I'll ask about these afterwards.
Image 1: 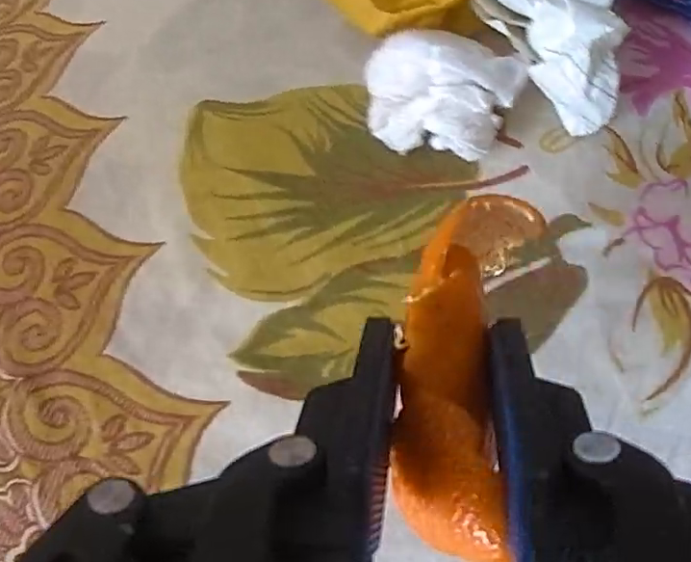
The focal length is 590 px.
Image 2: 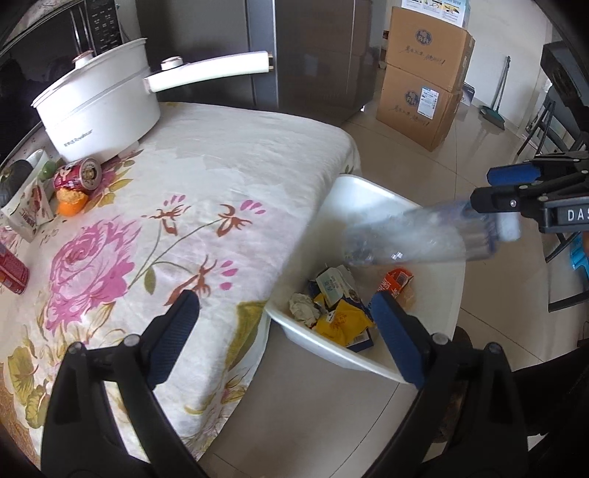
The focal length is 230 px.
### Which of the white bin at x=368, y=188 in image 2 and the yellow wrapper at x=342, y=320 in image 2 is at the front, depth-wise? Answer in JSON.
{"value": "white bin"}

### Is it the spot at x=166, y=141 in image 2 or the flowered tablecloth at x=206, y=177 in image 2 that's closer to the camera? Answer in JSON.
{"value": "flowered tablecloth at x=206, y=177 in image 2"}

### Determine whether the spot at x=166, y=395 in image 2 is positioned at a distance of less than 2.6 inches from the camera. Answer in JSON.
{"value": false}

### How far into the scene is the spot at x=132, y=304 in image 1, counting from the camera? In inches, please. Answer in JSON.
{"value_in": 7.7}

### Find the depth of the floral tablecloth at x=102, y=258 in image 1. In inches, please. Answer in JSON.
{"value_in": 8.0}

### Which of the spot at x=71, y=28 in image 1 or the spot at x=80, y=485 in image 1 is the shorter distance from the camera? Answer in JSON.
{"value": "spot at x=80, y=485 in image 1"}

